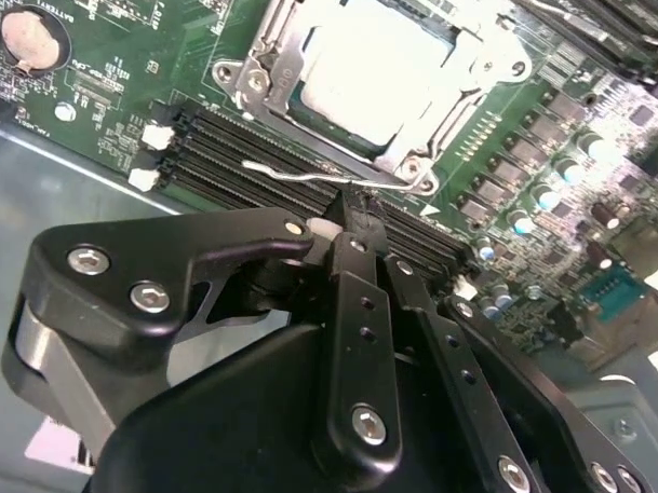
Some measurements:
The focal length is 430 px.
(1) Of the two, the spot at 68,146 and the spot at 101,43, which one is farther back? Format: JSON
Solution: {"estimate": "spot at 68,146"}
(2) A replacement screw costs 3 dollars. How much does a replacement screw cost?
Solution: A replacement screw costs 3 dollars.
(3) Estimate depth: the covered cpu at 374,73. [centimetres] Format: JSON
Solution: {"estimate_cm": 15.2}
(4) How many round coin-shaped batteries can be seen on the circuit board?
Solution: There is one round coin-shaped battery on the board.
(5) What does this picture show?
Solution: A black robotic hand or gripper with metal screws is reaching over a green computer motherboard.
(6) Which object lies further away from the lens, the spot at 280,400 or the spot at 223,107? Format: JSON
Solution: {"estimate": "spot at 223,107"}
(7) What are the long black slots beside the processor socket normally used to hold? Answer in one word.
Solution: Memory
